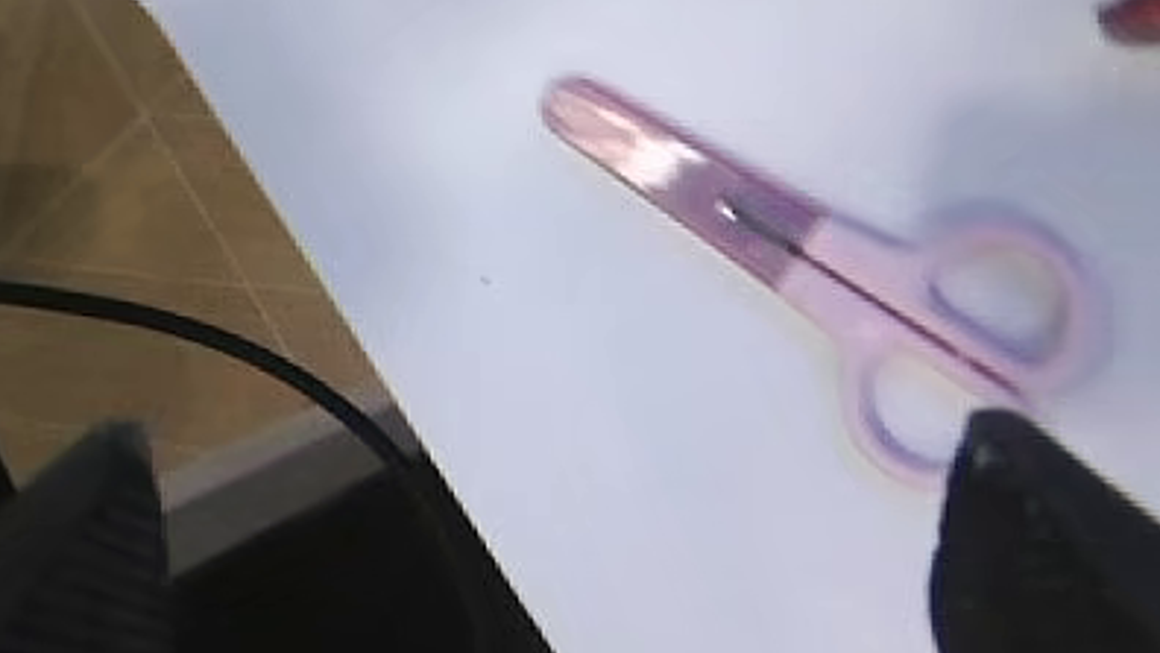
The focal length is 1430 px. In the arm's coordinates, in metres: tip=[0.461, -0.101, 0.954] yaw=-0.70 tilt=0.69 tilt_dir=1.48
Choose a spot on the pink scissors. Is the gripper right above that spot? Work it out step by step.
Pink scissors: pixel (845, 276)
Where the gripper would land: (904, 383)
Offset right in the picture ≈ -0.010 m
Offset up in the picture ≈ 0.020 m
Picture right, in the arm's axes = (cos(yaw), sin(yaw)) = (cos(-0.70), sin(-0.70)) = (0.765, -0.644)
Picture up, in the arm's axes = (-sin(yaw), cos(yaw)) = (0.644, 0.765)
Move = offset right * picture right + offset up * picture up = -0.010 * (0.765, -0.644) + 0.020 * (0.644, 0.765) = (0.005, 0.022) m
Target = tip + move = (0.461, -0.101) + (0.005, 0.022) = (0.466, -0.079) m
Length of the move = sqrt(0.005^2 + 0.022^2) = 0.023 m
Lined up (within 0.02 m)? 0.023 >= 0.02, so no
